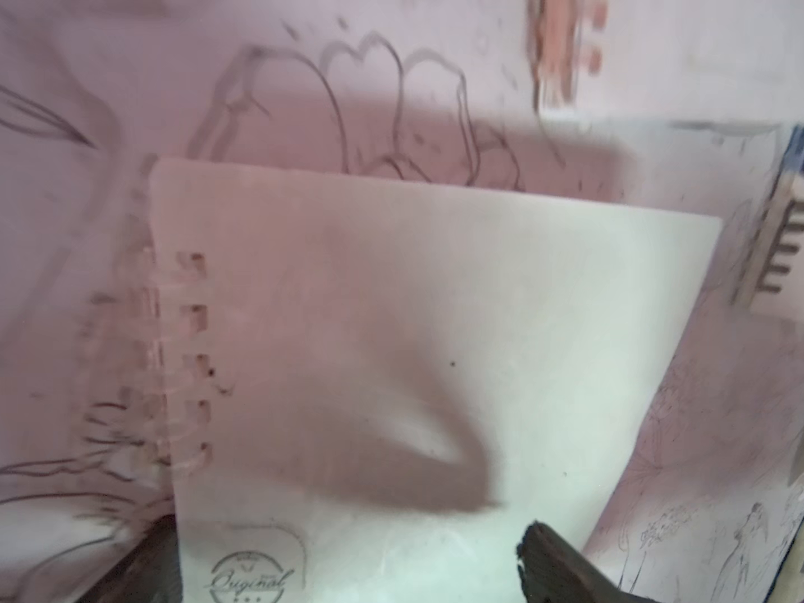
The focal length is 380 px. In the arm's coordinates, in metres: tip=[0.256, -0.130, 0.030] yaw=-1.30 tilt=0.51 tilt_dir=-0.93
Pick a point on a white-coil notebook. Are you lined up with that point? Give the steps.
White-coil notebook: pixel (479, 424)
Going straight down, the gripper lands at: (342, 516)
Error right in the picture ~ 0.042 m
Error up in the picture ~ 0.020 m
Picture right, in the arm's axes = (cos(yaw), sin(yaw)) = (cos(-1.30), sin(-1.30)) = (0.267, -0.964)
Picture up, in the arm's axes = (-sin(yaw), cos(yaw)) = (0.964, 0.267)
Move = error right * picture right + error up * picture up = 0.042 * (0.267, -0.964) + 0.020 * (0.964, 0.267) = (0.030, -0.035) m
Goal = tip + move = (0.256, -0.130) + (0.030, -0.035) = (0.286, -0.165) m
Length of the move = sqrt(0.030**2 + (-0.035)**2) = 0.046 m
Lined up (within 0.02 m)? 0.046 >= 0.02, so no
